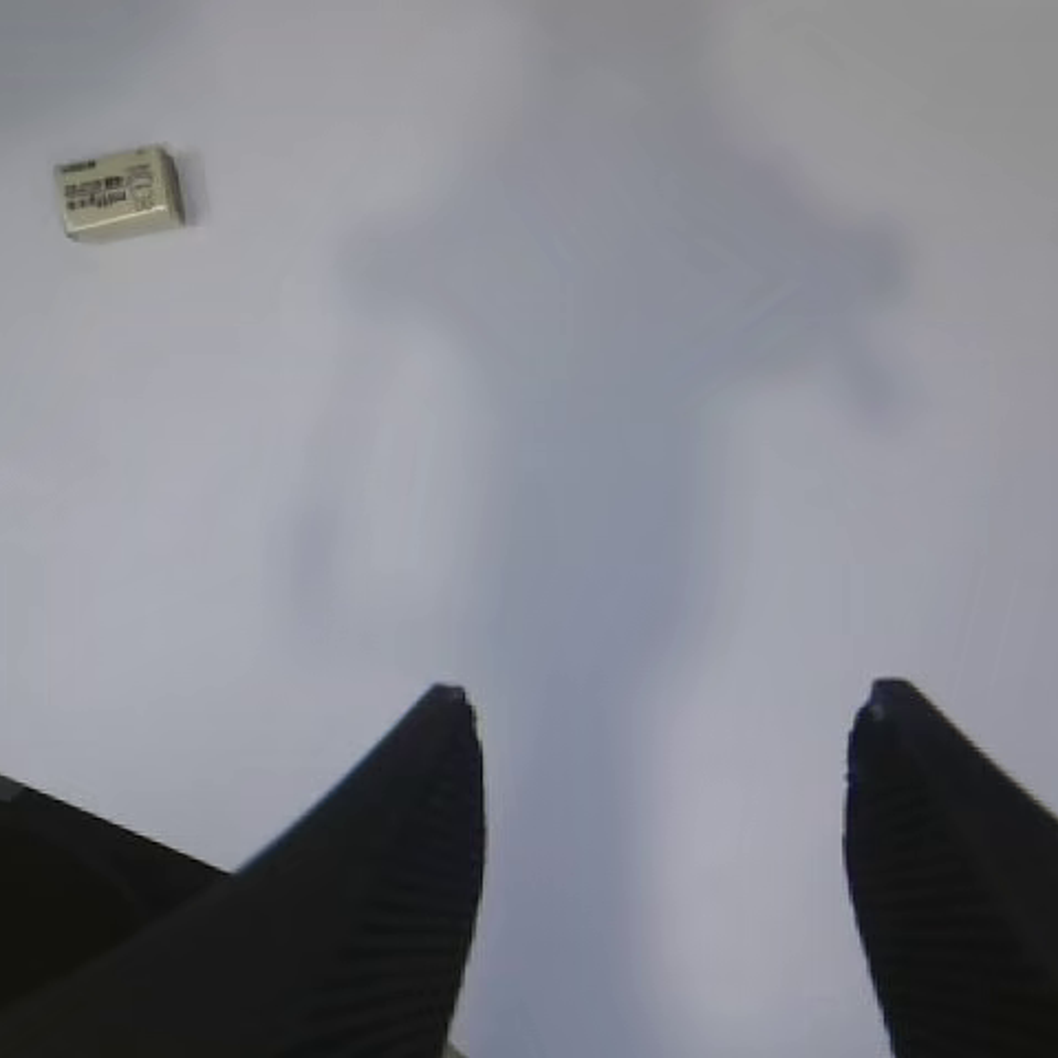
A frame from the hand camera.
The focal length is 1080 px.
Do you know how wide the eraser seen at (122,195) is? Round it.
2 cm

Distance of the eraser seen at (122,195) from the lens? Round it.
33 cm, roughly.

